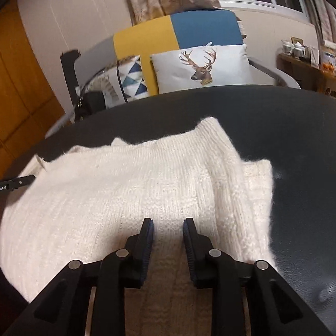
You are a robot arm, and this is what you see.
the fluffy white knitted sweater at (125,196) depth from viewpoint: 16 centimetres
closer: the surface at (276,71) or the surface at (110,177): The surface at (110,177)
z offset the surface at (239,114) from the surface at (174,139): 4 centimetres
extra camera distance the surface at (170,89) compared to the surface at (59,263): 64 centimetres
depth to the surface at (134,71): 74 centimetres
